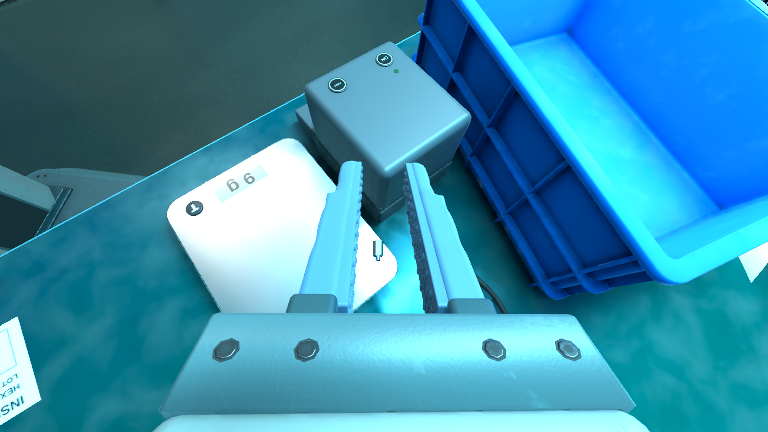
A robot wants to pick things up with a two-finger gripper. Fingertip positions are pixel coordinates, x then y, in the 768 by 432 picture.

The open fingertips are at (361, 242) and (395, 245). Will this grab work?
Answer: Yes

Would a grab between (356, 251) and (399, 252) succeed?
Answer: Yes

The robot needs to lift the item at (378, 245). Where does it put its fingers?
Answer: [[362, 251], [392, 252]]

